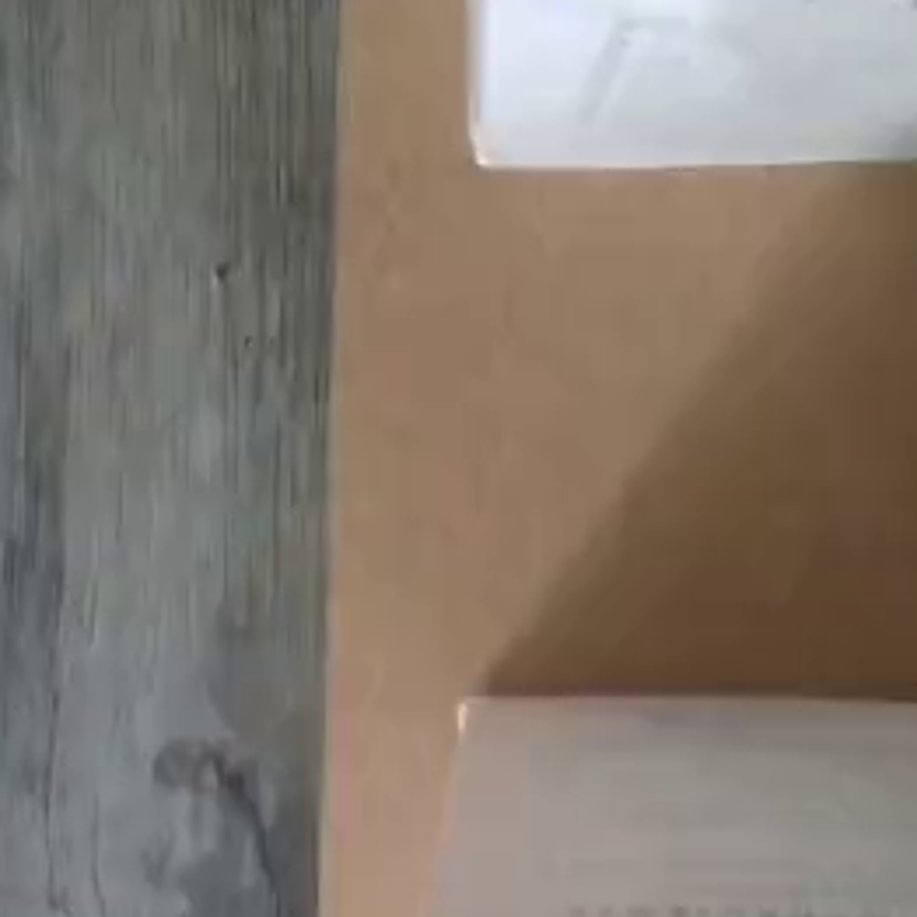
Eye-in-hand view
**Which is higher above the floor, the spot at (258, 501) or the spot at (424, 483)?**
The spot at (424, 483)

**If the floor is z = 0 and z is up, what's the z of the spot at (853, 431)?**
7.3 cm

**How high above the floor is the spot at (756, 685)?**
7.3 cm

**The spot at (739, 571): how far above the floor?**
7.3 cm

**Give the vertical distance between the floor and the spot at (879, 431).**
7.4 cm

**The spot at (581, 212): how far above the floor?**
7.1 cm

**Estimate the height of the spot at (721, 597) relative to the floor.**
7.3 cm

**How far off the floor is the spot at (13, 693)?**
0.0 cm

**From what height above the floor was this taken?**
36.5 cm

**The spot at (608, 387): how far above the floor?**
7.2 cm

